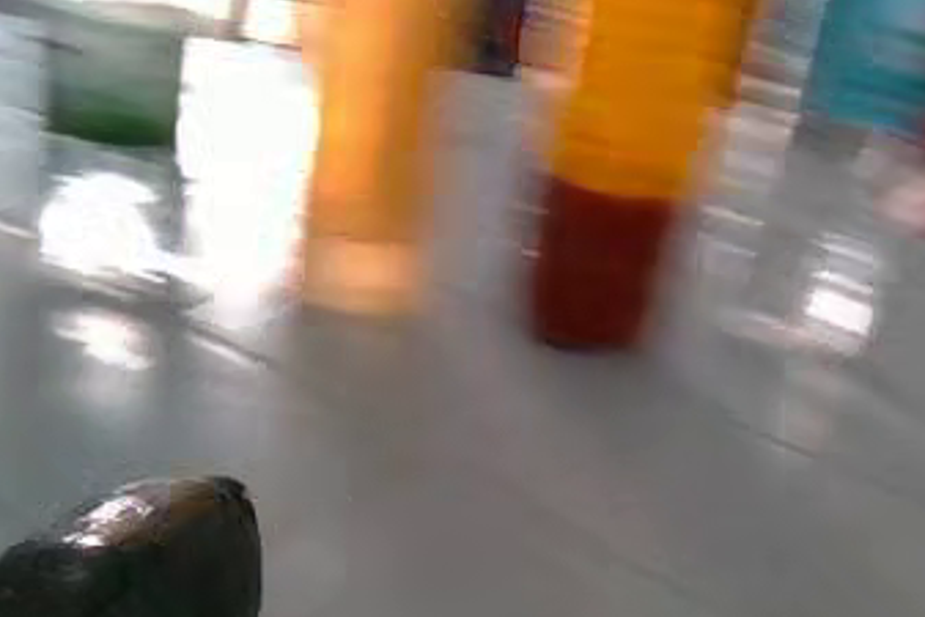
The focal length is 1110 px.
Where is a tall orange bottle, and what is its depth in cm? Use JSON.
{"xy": [380, 61], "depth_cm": 37.1}
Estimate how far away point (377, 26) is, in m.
0.366
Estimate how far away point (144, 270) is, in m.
0.401
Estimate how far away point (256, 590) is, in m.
0.104
